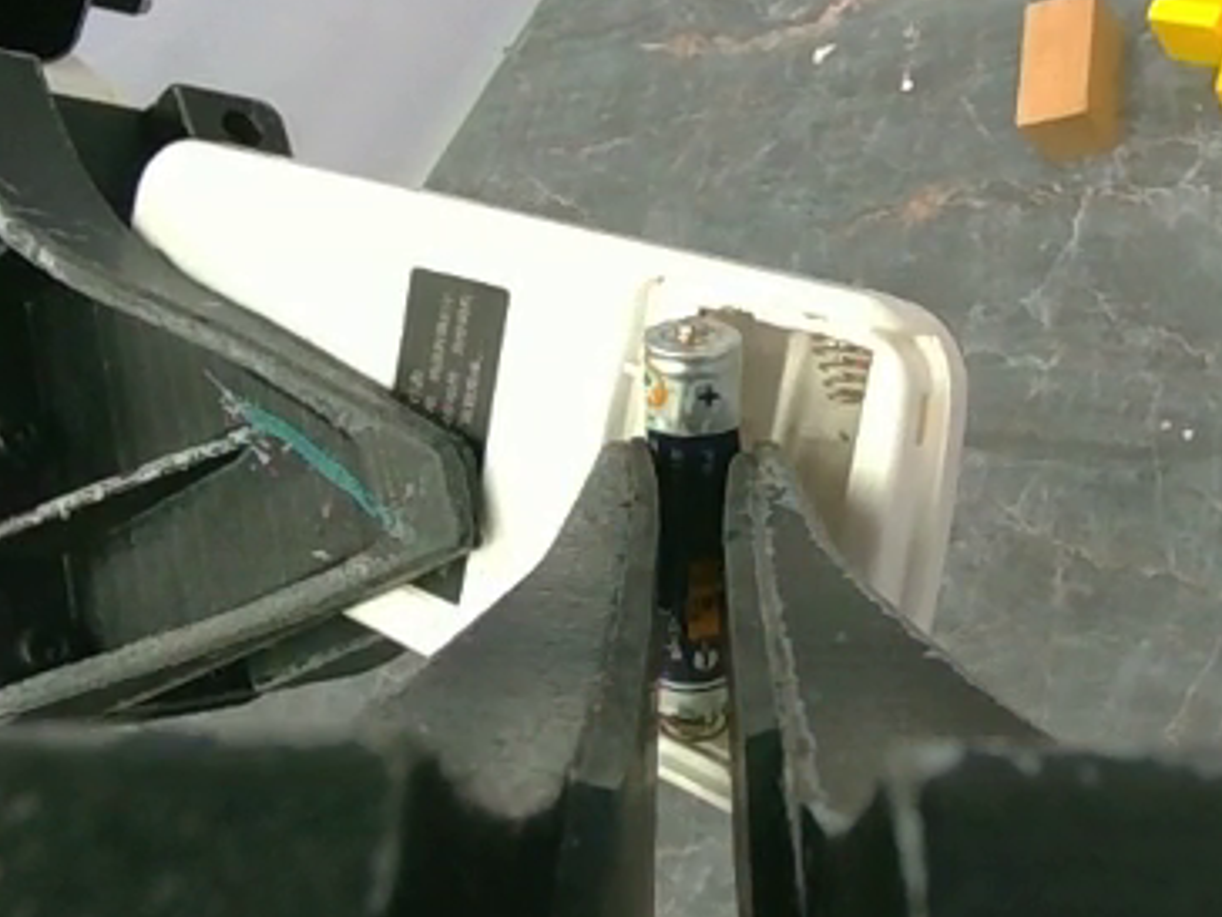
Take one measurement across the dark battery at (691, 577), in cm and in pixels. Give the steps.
True span ≈ 3.9 cm
Edge pixels: (691, 320), (691, 737)
Apparent span = 737 - 320 = 417 px
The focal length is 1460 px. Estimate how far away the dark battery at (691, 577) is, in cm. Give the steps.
Distance = focal length * true span / apparent span = 1460 * 3.9 / 417 = 13.7 cm
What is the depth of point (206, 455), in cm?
18.0
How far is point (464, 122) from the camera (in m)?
0.69
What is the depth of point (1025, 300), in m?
0.47
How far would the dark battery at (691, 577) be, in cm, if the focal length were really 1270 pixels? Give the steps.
Distance = focal length * true span / apparent span = 1270 * 3.9 / 417 = 11.9 cm
